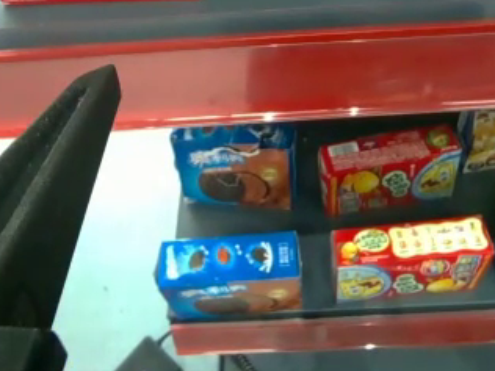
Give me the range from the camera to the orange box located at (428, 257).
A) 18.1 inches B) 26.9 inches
A
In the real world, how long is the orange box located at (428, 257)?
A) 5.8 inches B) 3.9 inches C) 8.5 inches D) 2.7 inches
A
